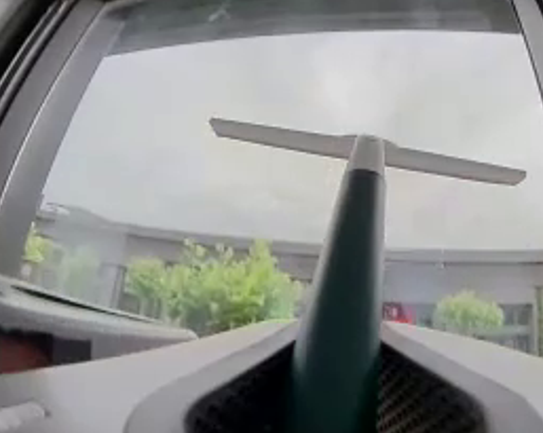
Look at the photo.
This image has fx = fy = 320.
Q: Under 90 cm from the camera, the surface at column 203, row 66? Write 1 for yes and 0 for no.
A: 1
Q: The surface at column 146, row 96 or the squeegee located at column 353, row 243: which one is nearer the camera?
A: squeegee located at column 353, row 243
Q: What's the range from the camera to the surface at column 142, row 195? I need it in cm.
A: 44.3
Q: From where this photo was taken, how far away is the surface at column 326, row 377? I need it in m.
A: 0.081
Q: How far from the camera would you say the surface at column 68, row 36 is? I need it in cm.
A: 55.6
